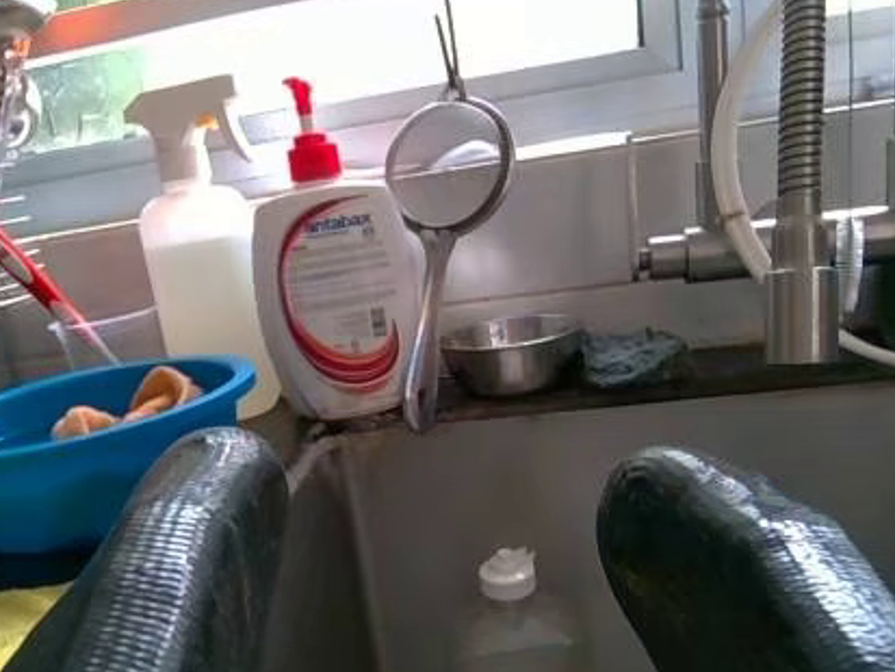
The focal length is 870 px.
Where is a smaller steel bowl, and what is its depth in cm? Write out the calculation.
Pixel: (519, 356)
Edges: (446, 366), (579, 347)
Size in the image = √((579 - 446)² + (366 - 347)²) = 134 px
Real size ≈ 7.6 cm
Distance = focal length × real size / size in the image = 870 × 7.6 / 134 = 49.3 cm
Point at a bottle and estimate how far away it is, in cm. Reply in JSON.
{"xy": [196, 226], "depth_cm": 50.7}
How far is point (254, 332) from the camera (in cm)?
51.3
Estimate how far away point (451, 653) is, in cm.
47.1
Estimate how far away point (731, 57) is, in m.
0.438
